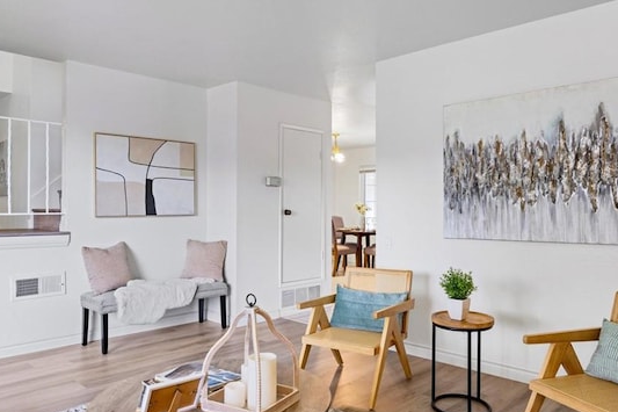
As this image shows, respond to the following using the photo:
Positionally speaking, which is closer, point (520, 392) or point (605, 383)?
point (605, 383)

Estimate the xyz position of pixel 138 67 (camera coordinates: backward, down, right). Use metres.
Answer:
(-4.50, -1.25, -1.55)

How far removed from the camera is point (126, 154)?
183 inches

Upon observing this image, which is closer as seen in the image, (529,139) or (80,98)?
(529,139)

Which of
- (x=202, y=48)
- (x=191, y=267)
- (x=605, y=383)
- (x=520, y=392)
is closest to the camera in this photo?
(x=605, y=383)

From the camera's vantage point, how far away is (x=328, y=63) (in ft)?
14.0

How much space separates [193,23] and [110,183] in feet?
6.04

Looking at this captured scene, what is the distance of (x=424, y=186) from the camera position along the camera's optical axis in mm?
3831

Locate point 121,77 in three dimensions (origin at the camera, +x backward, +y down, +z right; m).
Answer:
(-4.62, -1.20, -1.75)

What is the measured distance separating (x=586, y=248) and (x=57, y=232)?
13.3ft

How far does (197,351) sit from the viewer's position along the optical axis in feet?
13.2

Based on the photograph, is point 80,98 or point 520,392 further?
point 80,98

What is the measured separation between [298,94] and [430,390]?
3537 mm

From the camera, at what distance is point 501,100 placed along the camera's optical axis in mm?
3397

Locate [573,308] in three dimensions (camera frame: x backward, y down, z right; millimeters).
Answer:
(-3037, 650, 1684)

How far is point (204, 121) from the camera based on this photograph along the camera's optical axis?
17.4ft

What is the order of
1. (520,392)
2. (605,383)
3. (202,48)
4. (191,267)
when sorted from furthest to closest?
(191,267) → (202,48) → (520,392) → (605,383)

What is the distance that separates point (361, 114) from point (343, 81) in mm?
1705

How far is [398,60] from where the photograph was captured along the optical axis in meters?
4.05

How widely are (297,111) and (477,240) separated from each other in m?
2.79

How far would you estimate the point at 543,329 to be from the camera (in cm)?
316

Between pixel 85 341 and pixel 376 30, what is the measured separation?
3493 millimetres

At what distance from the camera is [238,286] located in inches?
193
